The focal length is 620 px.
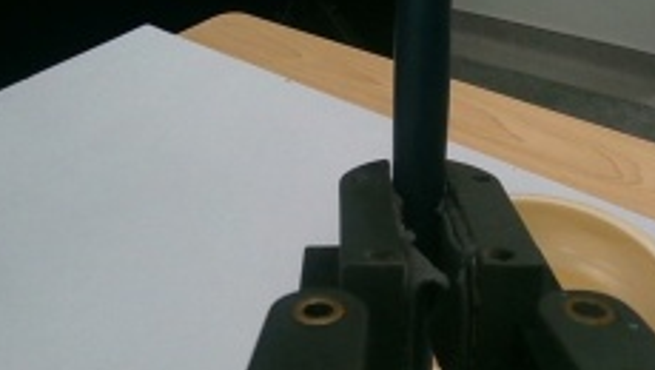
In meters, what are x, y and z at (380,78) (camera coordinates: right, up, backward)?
(0.045, 0.090, -0.519)

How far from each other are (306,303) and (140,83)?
46.7cm

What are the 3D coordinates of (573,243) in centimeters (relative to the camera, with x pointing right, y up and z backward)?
(8.3, -2.0, -20.4)

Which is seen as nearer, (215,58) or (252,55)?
(215,58)

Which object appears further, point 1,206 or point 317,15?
point 317,15

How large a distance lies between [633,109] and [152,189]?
1.464 metres

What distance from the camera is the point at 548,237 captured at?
0.207 metres

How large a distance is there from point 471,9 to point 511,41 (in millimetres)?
161

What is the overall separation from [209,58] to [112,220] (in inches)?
7.93

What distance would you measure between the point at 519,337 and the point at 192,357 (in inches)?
9.46

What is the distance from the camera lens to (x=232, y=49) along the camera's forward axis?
587 millimetres

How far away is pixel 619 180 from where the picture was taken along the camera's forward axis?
0.380 meters

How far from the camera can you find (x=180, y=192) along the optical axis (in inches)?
15.43

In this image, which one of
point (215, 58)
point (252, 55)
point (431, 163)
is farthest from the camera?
point (252, 55)

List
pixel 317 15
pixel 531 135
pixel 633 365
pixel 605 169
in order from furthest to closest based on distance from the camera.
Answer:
pixel 317 15 > pixel 531 135 > pixel 605 169 > pixel 633 365

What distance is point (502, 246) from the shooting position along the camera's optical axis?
0.080 meters

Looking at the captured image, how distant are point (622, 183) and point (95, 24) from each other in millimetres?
944

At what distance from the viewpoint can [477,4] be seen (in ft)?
6.105

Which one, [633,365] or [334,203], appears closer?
[633,365]

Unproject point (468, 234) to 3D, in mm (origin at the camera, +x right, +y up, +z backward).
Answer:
(20, -7, -85)

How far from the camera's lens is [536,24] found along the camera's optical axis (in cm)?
176.1

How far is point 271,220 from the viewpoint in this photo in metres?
0.361

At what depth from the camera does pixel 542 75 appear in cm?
171.4
